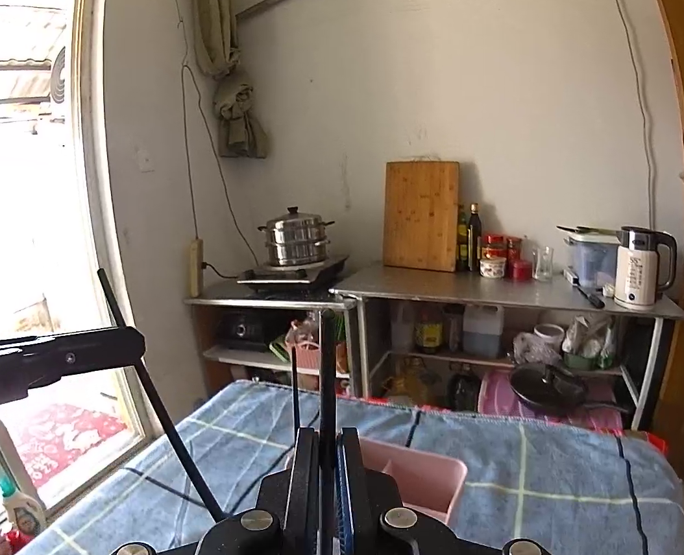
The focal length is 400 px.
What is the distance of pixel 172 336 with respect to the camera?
4.903 feet

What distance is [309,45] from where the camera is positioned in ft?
5.324

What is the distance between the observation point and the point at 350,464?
0.302ft

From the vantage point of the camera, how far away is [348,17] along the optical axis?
1.529m

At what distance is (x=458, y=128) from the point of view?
4.892 feet

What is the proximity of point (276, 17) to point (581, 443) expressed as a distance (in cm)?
201.3

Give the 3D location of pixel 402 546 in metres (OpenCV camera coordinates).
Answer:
(0.013, 0.053, 0.065)

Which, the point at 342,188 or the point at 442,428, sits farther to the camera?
the point at 342,188

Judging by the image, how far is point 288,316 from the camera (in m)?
1.590

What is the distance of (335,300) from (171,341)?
0.705m

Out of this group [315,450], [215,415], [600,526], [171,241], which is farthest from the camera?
[171,241]

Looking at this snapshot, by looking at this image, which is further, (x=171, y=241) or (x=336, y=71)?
(x=336, y=71)

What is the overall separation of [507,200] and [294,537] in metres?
1.598

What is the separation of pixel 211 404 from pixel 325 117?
1.397m

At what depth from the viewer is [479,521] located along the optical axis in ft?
1.207

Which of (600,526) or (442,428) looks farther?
(442,428)

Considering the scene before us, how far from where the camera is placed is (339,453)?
0.100 m

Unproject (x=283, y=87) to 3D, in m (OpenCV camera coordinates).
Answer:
(-0.256, -0.900, 1.714)

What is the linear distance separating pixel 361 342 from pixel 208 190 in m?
0.931

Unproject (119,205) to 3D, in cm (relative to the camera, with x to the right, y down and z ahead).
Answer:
(-78.7, -28.7, 126.6)

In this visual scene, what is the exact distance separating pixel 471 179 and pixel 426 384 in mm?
876

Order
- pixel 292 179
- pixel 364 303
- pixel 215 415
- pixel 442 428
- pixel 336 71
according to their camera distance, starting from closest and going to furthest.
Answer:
pixel 442 428
pixel 215 415
pixel 364 303
pixel 336 71
pixel 292 179

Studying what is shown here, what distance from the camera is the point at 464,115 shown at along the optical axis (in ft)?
4.816
